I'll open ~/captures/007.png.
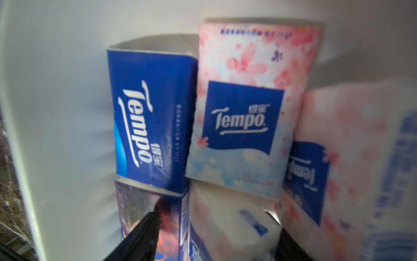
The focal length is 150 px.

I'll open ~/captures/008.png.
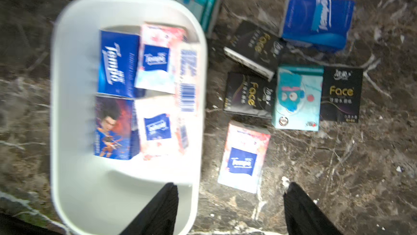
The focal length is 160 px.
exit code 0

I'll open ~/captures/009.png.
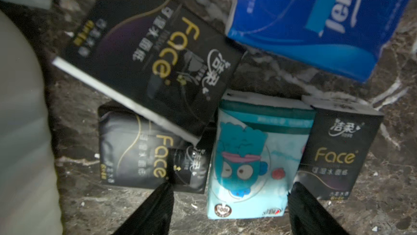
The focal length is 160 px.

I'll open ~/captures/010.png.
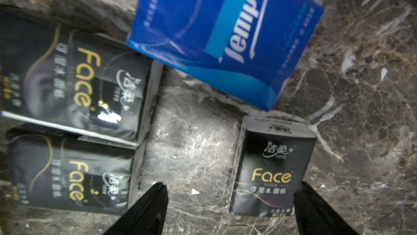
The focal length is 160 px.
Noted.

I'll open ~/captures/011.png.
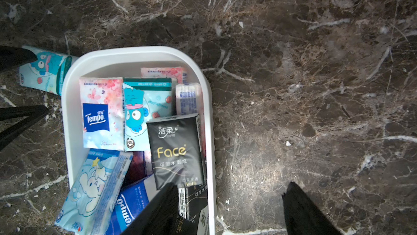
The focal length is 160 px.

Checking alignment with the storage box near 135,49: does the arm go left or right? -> left
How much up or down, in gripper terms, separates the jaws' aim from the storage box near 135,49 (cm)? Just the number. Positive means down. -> -5.3
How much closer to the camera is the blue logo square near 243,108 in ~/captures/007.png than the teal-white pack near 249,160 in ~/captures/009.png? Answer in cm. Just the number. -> 2.5
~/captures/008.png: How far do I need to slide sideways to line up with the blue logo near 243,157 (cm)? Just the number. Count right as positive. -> +1.8
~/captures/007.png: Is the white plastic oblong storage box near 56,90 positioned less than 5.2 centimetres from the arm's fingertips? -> No.
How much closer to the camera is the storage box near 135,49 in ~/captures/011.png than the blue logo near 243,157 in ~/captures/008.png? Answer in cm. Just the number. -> 3.8
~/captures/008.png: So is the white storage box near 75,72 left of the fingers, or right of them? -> left
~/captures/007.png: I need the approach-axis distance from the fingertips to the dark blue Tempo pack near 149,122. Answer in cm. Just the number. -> 0.5
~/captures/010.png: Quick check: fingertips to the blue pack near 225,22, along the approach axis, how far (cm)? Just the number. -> 1.2
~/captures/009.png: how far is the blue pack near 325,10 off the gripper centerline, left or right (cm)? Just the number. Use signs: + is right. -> +4.0
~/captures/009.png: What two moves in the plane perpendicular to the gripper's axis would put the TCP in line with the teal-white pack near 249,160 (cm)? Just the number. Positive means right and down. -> (+1.1, -1.8)
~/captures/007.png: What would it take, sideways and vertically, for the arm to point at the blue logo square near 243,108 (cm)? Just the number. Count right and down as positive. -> (+1.6, -6.8)
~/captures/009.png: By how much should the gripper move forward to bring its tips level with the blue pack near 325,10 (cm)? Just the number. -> 1.4
